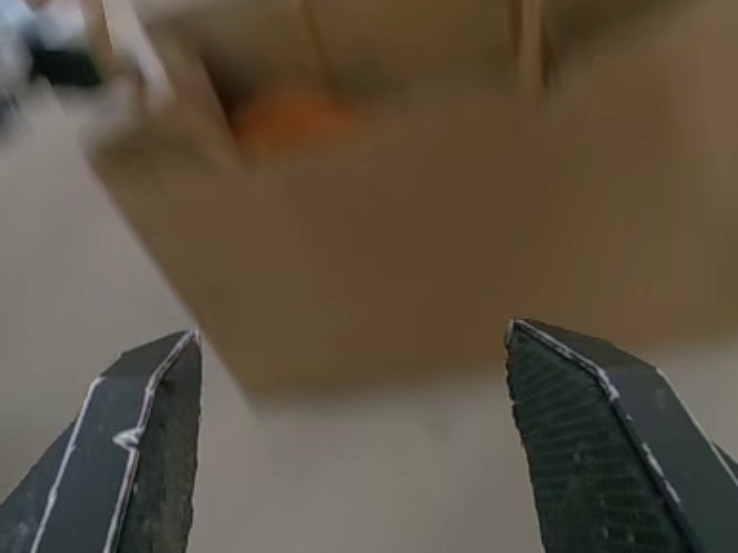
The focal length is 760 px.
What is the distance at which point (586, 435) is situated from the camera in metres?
0.080

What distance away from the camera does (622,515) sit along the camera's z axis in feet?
0.235

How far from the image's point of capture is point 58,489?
6.2 centimetres

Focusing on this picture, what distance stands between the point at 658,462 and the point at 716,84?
17.7 centimetres

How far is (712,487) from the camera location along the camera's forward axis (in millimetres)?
67

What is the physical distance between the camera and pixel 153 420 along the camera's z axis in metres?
0.072

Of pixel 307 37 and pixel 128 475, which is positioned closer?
pixel 128 475

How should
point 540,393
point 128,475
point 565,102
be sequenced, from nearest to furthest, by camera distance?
point 128,475, point 540,393, point 565,102

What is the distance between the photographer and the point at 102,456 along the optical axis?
0.065m

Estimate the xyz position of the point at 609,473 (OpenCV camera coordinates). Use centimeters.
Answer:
(2.3, 1.9, 7.5)

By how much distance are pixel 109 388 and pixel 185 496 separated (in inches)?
0.71

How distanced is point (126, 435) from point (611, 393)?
0.046 metres

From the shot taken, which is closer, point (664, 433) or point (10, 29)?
point (664, 433)

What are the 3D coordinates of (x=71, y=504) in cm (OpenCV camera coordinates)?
(-2.5, 1.9, 6.1)

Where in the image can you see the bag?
[481,212]

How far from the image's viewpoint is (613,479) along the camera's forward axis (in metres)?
0.074

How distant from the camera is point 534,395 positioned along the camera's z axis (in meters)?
0.096
